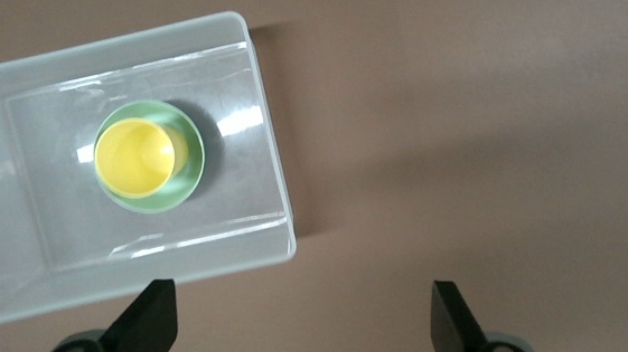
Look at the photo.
Operator: alignment move for the cup? (Unit: centimetres)
Robot: Left by 19.0 cm; up by 2.7 cm
Operator: Suppose you drive the end effector forward by 50 cm. Would you still come up short of the cup?
Robot: Nope
